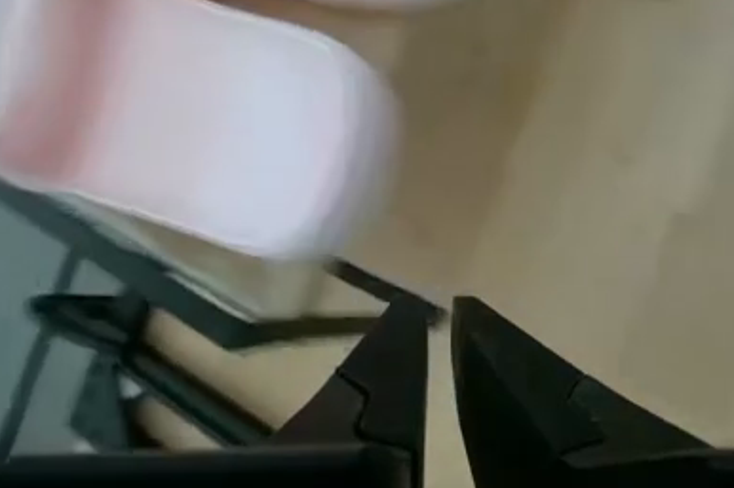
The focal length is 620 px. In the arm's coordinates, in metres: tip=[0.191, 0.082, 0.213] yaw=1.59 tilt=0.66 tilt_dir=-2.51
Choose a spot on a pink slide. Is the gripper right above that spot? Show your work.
Pink slide: pixel (164, 101)
Spot straight below the gripper: (585, 317)
Offset right in the picture ≈ -0.124 m
Offset up in the picture ≈ 0.080 m
Picture right, in the arm's axes = (cos(yaw), sin(yaw)) = (cos(1.59), sin(1.59)) = (-0.019, 1.000)
Picture up, in the arm's axes = (-sin(yaw), cos(yaw)) = (-1.000, -0.019)
Move = offset right · picture right + offset up · picture up = -0.124 · (-0.019, 1.000) + 0.080 · (-1.000, -0.019) = (-0.078, -0.126) m
Goal = tip + move = (0.191, 0.082) + (-0.078, -0.126) = (0.113, -0.044) m
Distance to move = √((-0.078)² + (-0.126)²) = 0.148 m
Lined up (within 0.02 m)? 0.148 ≥ 0.02, so no
